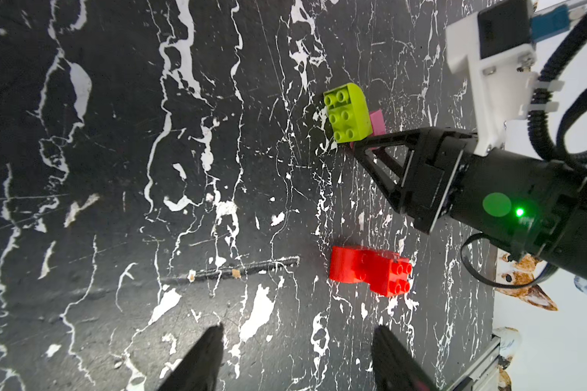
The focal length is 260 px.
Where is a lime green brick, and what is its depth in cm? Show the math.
Position in the image: (344, 100)
Edge pixels: (328, 118), (368, 108)
Span in pixels = √((368 − 328)² + (118 − 108)²) = 41 px
Physical span ≈ 3.7 cm
Depth = focal length × physical span / span in pixels = 260 × 3.7 / 41 = 23.5 cm
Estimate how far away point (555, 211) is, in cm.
14.4
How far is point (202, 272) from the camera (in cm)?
18.4
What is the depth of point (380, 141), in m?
0.212
